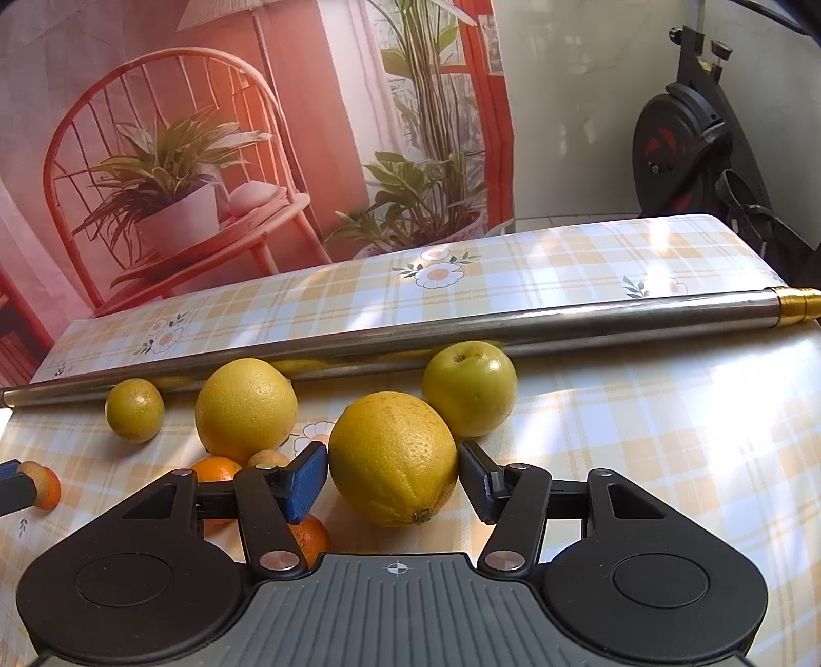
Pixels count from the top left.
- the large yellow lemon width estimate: 0.046m
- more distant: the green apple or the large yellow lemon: the green apple
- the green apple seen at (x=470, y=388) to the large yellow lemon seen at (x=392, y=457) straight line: 0.060m
